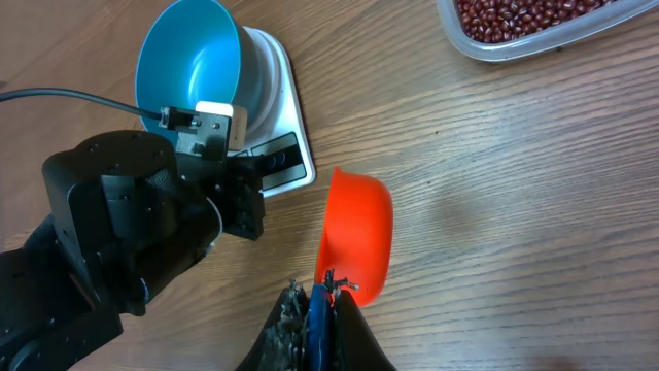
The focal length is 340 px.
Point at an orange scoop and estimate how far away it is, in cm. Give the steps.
Location: (357, 227)
Endpoints: (322, 232), (390, 244)
Apparent span = sqrt((390 - 322)**2 + (244 - 232)**2) = 69 px
Actual span ~ 2.9 cm
Depth = focal length * actual span / apparent span = 340 * 2.9 / 69 = 14.3 cm
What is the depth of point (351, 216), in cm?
13.5
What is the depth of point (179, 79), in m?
0.43
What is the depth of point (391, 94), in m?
0.36
